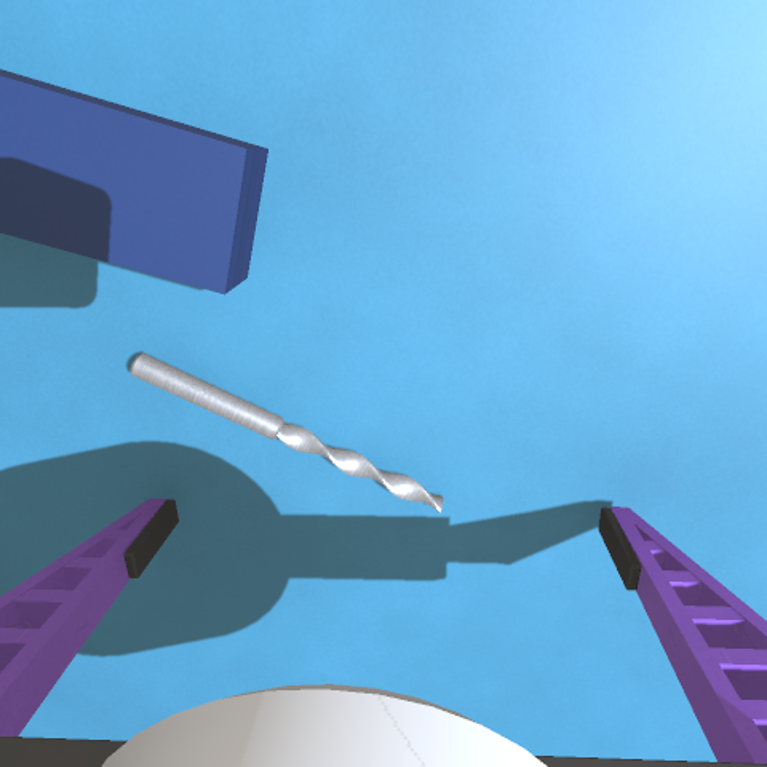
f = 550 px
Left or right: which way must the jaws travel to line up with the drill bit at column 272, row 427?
left
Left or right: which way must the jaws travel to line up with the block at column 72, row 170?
left
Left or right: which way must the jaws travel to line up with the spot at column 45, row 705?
left
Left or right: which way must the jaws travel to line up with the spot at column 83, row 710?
left
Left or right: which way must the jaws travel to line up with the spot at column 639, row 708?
right
